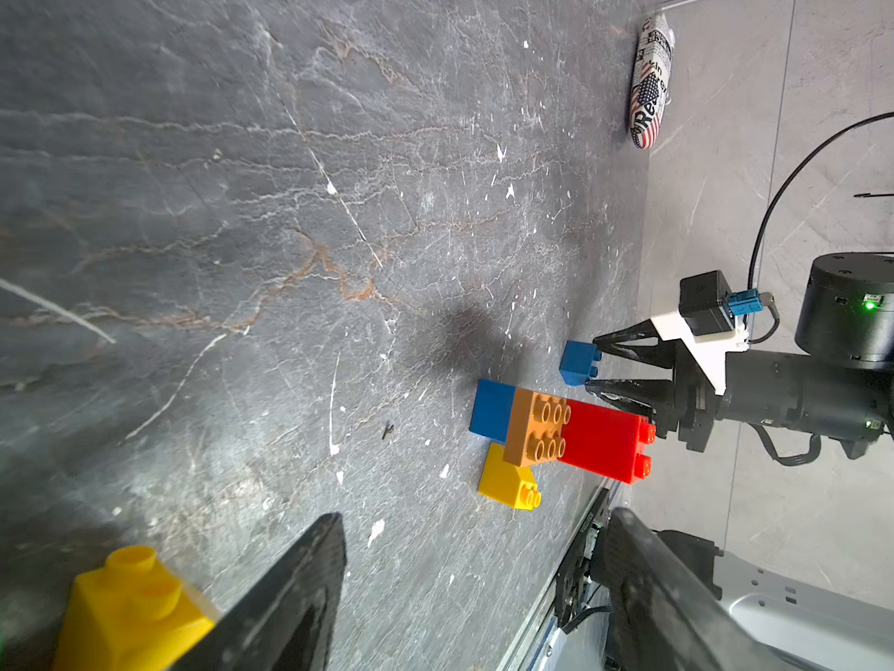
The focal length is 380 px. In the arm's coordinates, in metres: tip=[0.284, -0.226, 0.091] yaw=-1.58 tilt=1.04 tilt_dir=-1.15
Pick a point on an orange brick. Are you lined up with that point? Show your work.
Orange brick: at (541, 411)
Where the gripper would land if it went straight down: (297, 461)
Gap right in the image ≈ 0.077 m
Gap up in the image ≈ 0.007 m
Image right, in the arm's axes = (cos(yaw), sin(yaw)) = (cos(-1.58), sin(-1.58)) = (-0.009, -1.000)
Image up, in the arm's axes = (-sin(yaw), cos(yaw)) = (1.000, -0.009)
Move = gap right · image right + gap up · image up = 0.077 · (-0.009, -1.000) + 0.007 · (1.000, -0.009) = (0.006, -0.077) m
Goal = tip + move = (0.284, -0.226) + (0.006, -0.077) = (0.290, -0.303) m
Length of the move = √(0.006² + (-0.077)²) = 0.077 m
Lined up (within 0.02 m)? 0.077 ≥ 0.02, so no
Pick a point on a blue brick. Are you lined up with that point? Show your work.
Blue brick: at (493, 404)
Where the gripper would land if it went straight down: (297, 461)
Gap right in the image ≈ 0.120 m
Gap up in the image ≈ -0.010 m (measured in the arm's xy plane; from this camera angle, the point appears above the landing spot)
Image right, in the arm's axes = (cos(yaw), sin(yaw)) = (cos(-1.58), sin(-1.58)) = (-0.009, -1.000)
Image up, in the arm's axes = (-sin(yaw), cos(yaw)) = (1.000, -0.009)
Move = gap right · image right + gap up · image up = 0.120 · (-0.009, -1.000) + (-0.010) · (1.000, -0.009) = (-0.011, -0.120) m
Goal = tip + move = (0.284, -0.226) + (-0.011, -0.120) = (0.273, -0.346) m
Length of the move = √((-0.011)² + (-0.120)²) = 0.121 m
Lined up (within 0.02 m)? 0.121 ≥ 0.02, so no
